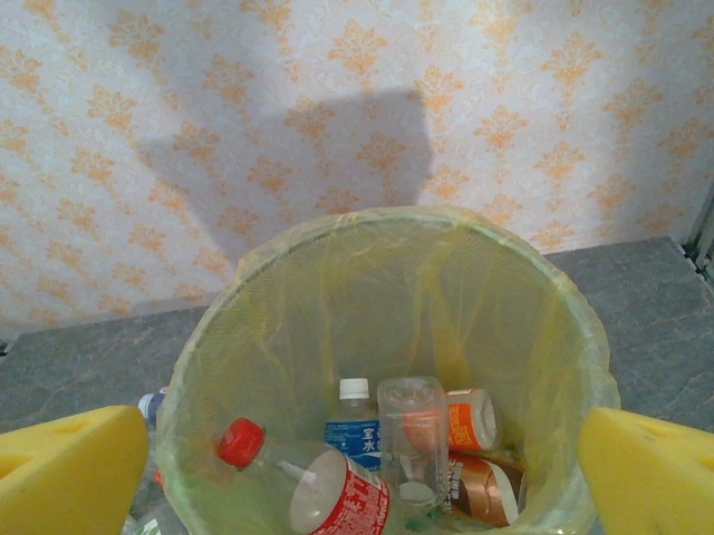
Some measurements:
Operator: Looking from the camera, where would a wedge on the red label near (x=362, y=501) stop it from drifting sideways into the orange-labelled bottle near (x=471, y=418), right or left?
Robot: right
Operator: Is 'go right' good advice for getting the gripper to the orange-labelled bottle near (x=471, y=418), judging by the camera view?
Robot: yes
